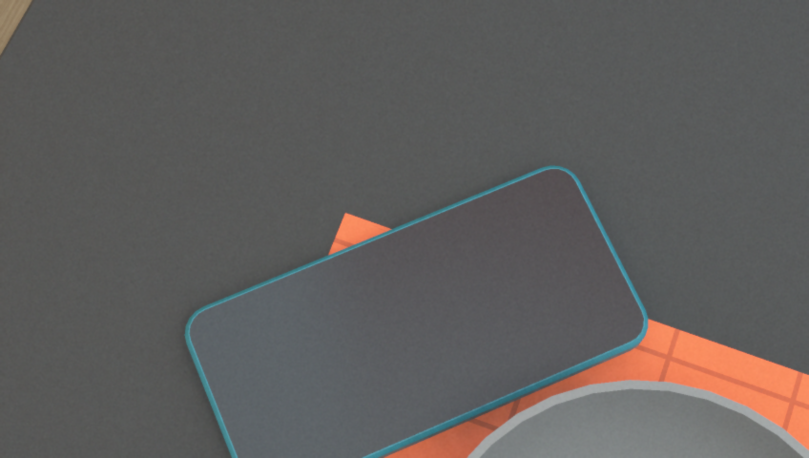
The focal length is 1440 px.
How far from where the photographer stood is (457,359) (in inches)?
20.64

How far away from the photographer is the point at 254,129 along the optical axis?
0.564 m

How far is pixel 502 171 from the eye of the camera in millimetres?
558

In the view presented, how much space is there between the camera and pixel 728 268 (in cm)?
54.5

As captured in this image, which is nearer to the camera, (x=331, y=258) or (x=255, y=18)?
(x=331, y=258)

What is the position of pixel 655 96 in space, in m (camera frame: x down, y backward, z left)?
(-0.052, -0.569, -0.099)

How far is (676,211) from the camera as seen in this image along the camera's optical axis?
553 millimetres

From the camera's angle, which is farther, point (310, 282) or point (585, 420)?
point (310, 282)

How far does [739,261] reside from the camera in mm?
546

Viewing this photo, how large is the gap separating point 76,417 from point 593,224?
0.204 m

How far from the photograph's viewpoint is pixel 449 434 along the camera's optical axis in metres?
0.523

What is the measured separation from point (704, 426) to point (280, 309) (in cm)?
15.8

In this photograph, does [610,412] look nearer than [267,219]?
Yes

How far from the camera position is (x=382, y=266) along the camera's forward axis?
53.6 centimetres

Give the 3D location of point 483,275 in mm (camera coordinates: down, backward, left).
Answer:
(17, -535, -29)

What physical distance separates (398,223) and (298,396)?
0.258ft

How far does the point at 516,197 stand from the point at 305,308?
90mm
